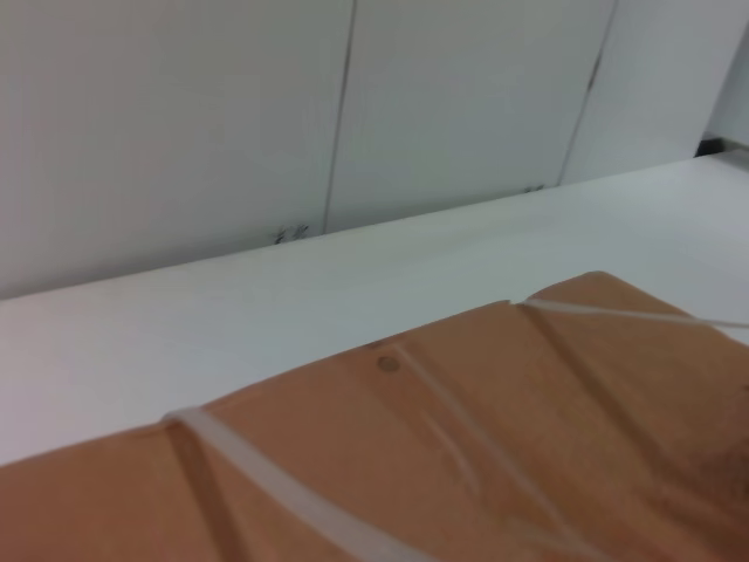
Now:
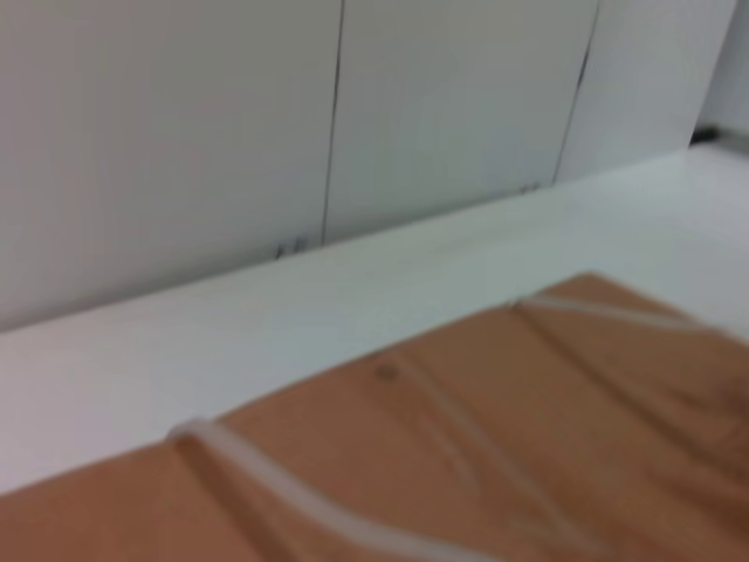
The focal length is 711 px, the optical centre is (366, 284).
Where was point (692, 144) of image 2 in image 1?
[697, 155]
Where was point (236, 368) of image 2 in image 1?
[233, 352]
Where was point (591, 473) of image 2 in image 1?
[592, 478]
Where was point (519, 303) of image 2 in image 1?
[525, 299]
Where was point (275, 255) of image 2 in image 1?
[276, 241]
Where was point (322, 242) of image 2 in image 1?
[323, 231]
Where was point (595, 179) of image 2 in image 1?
[600, 183]
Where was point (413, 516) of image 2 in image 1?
[410, 513]
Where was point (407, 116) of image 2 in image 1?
[417, 107]
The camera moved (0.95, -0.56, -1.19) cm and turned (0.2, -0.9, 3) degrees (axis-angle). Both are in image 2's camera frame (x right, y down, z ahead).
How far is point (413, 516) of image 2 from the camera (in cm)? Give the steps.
Same point in image 1: (410, 513)
Lens distortion: small
With the camera's turn undone = (410, 513) rotated by (-0.2, 0.9, -3) degrees = (433, 513)
Parallax in x = 433 − 413 = 20 px
Pixels from centre = 433 − 366 = 67 px
Depth = (focal length × move right − pixels from centre × move ahead) ÷ parallax = (711 × 0.95 − 67 × (-1.19)) ÷ 20 = (675.45 − (-79.73)) ÷ 20 = 755.18 ÷ 20 = 37.8 cm
